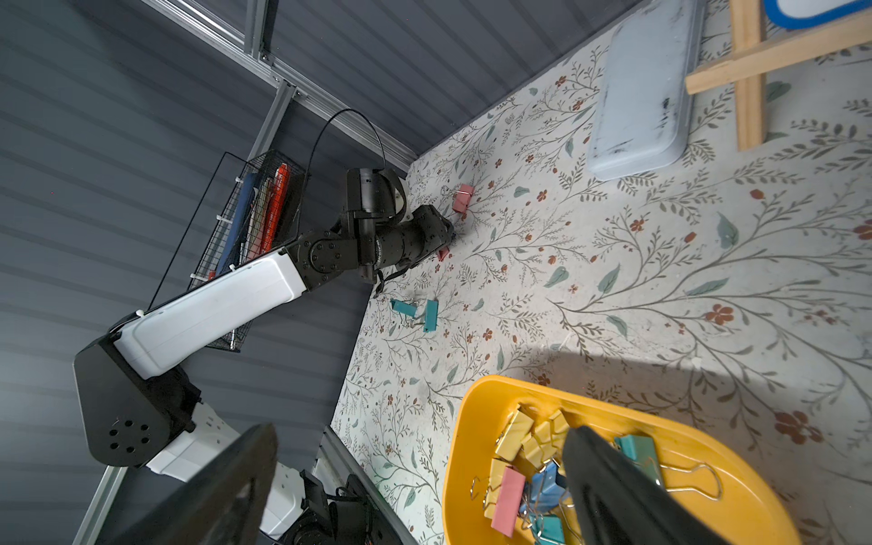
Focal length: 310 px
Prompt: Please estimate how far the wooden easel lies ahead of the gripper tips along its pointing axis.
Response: Roughly 7 inches.

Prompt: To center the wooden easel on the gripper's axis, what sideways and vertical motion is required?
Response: 9 inches to the right, then 4 inches up.

